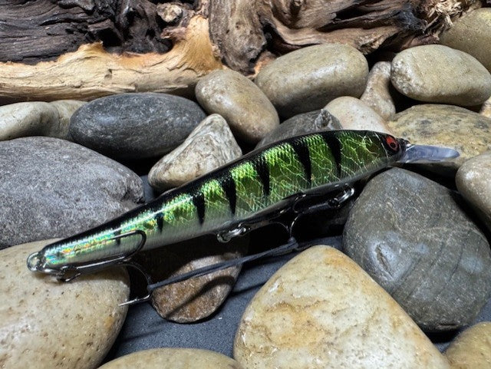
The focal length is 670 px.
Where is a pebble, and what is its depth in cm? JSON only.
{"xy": [136, 123], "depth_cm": 25.1}
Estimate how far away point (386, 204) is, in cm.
22.6
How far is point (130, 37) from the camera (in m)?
0.279
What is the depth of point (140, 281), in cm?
22.2
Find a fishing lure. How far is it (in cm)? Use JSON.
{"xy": [235, 198], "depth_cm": 20.9}
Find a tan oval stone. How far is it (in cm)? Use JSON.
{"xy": [313, 77], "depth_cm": 26.9}
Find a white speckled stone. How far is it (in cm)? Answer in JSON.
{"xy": [196, 154], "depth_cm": 22.8}
